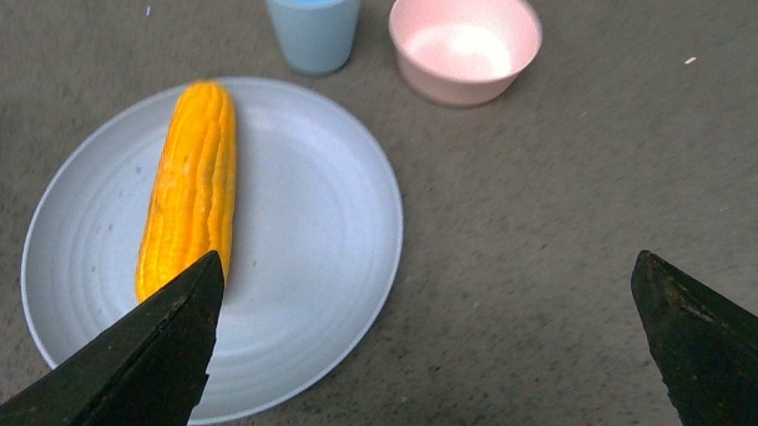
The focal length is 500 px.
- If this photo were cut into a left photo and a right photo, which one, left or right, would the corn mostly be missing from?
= right
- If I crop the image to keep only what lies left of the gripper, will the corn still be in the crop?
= yes
